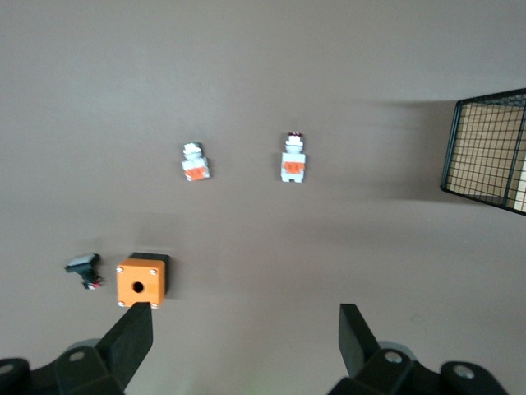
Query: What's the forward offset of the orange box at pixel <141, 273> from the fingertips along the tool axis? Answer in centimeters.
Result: It's 38.1 cm.
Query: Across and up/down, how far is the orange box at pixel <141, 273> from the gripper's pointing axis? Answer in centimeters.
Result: Move 20.6 cm left and 9.8 cm down.
